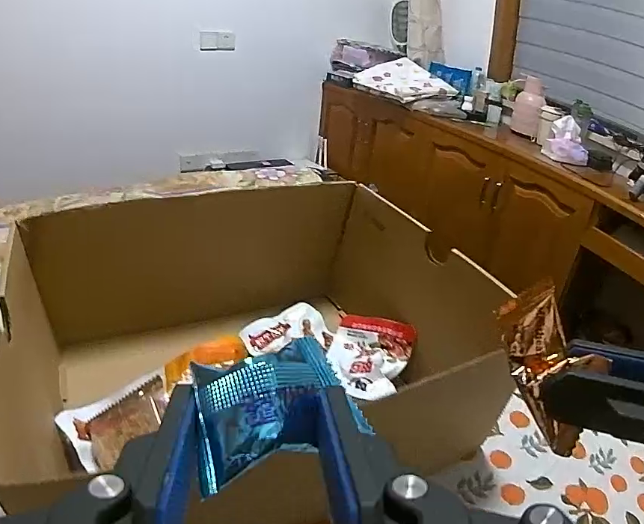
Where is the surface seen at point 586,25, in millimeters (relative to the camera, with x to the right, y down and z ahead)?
(1104, -957, 1467)

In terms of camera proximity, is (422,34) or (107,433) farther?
(422,34)

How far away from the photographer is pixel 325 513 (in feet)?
0.82

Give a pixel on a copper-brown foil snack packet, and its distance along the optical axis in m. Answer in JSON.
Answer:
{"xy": [536, 345], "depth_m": 0.148}

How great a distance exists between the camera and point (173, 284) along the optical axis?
0.38 meters

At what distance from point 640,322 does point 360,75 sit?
1544mm

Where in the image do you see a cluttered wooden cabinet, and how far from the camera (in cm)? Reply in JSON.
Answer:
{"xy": [491, 179], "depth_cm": 154.8}

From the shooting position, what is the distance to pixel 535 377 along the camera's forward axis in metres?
0.14

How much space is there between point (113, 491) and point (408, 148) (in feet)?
6.37

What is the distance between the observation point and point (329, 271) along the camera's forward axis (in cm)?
46.6

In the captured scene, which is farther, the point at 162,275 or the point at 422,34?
the point at 422,34

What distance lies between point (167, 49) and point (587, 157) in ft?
5.80

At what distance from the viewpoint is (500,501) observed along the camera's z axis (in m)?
0.28

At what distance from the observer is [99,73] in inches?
67.37

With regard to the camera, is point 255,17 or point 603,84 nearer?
point 603,84

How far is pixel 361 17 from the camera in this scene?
223.2cm

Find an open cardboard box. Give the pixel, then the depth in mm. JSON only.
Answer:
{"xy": [192, 246], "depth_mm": 377}

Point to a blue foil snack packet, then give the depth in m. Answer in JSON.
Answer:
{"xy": [247, 422], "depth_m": 0.106}

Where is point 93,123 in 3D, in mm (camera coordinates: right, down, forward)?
(-1000, -630, 1803)

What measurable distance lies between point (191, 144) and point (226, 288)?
1.88 meters

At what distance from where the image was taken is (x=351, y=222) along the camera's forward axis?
440mm
